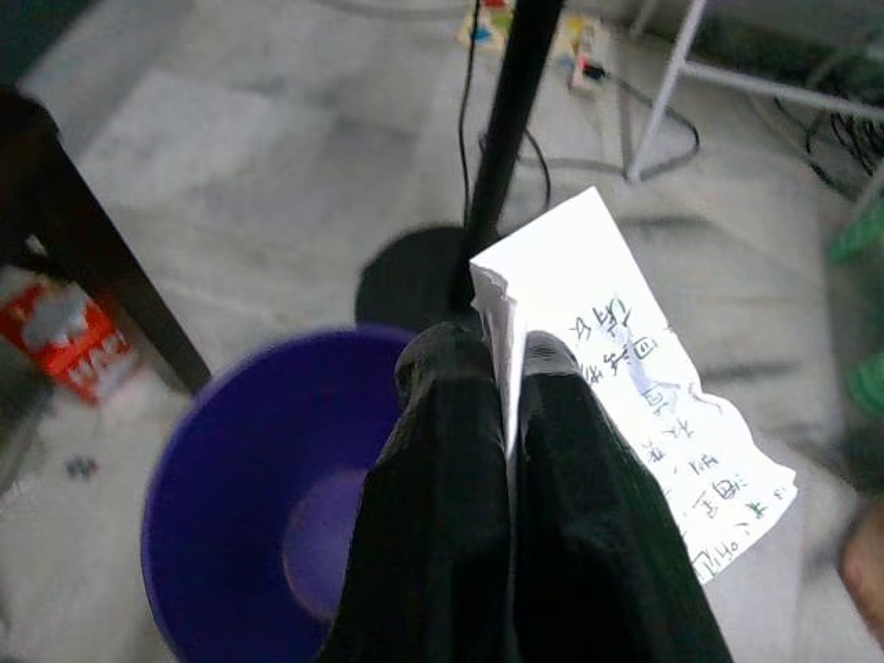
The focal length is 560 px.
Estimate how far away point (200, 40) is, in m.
0.96
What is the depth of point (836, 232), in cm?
92.3
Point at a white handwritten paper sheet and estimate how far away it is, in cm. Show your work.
Position in the image: (562, 276)
Edge pixels: (495, 245), (723, 569)
Size in pixels = √((723 − 495)² + (569 − 245)²) = 396 px
Real size ≈ 7.7 cm
Distance from the camera = focal length × real size ÷ size in pixels = 560 × 7.7 ÷ 396 = 10.9 cm
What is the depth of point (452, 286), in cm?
75.0
